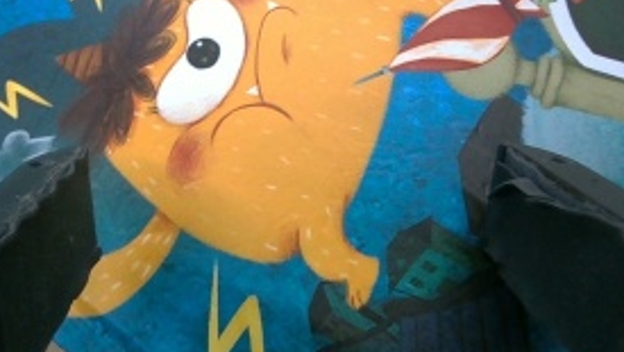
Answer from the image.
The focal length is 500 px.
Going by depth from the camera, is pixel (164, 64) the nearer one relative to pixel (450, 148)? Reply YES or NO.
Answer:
NO.
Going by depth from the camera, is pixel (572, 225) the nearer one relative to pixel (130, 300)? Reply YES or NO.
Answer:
YES.
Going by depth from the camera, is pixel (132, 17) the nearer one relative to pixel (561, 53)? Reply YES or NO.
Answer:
NO.
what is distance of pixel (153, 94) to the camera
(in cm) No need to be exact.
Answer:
12 centimeters, roughly.
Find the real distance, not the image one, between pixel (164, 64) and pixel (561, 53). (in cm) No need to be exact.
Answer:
Around 10 centimeters.
